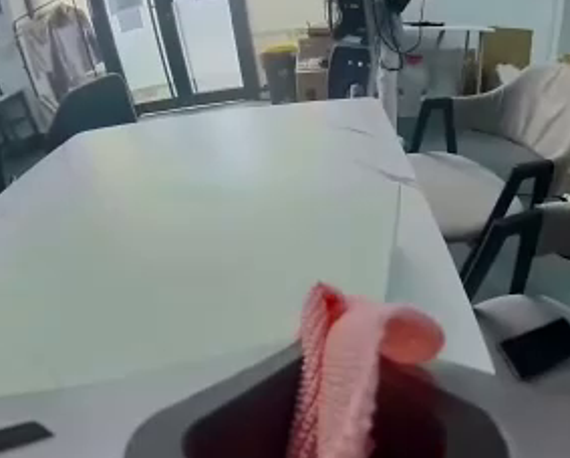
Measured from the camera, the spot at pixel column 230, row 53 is two hundred ninety-one centimetres away.
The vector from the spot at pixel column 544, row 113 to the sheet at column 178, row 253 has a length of ninety-nine centimetres.
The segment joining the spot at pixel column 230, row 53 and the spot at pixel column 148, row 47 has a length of ninety-four centimetres.
